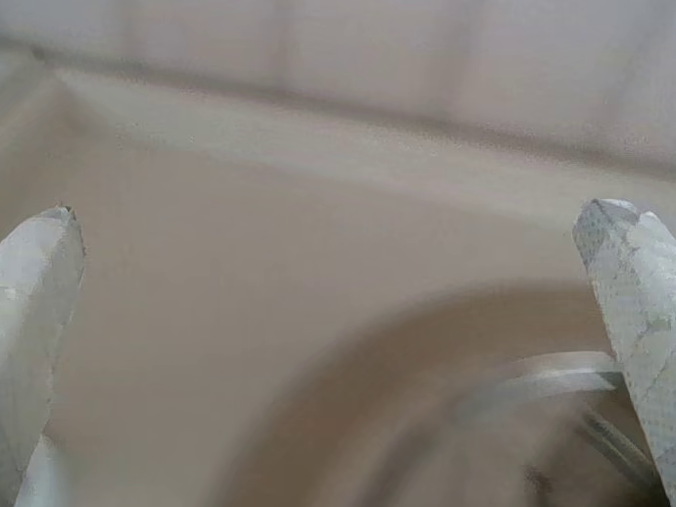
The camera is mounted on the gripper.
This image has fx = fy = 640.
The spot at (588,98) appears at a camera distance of 31.6 cm.
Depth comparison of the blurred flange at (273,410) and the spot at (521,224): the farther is the spot at (521,224).
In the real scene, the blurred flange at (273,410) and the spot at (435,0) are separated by 19.7 cm, point to point.
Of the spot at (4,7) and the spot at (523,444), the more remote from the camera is the spot at (4,7).
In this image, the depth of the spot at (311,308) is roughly 26.7 cm.
